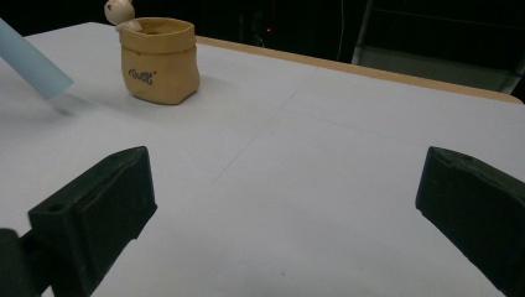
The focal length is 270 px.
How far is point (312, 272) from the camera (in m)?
0.152
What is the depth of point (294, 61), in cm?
46.9
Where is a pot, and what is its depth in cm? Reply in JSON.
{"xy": [160, 58], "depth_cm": 26.8}
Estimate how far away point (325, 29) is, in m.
1.574
